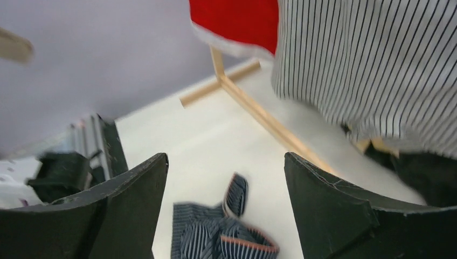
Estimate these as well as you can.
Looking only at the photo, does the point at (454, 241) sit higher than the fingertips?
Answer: no
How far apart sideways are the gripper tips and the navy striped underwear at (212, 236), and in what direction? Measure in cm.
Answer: left by 2.2cm
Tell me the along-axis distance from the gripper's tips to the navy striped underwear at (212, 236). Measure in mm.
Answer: 19mm
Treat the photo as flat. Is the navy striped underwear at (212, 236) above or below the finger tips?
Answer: below
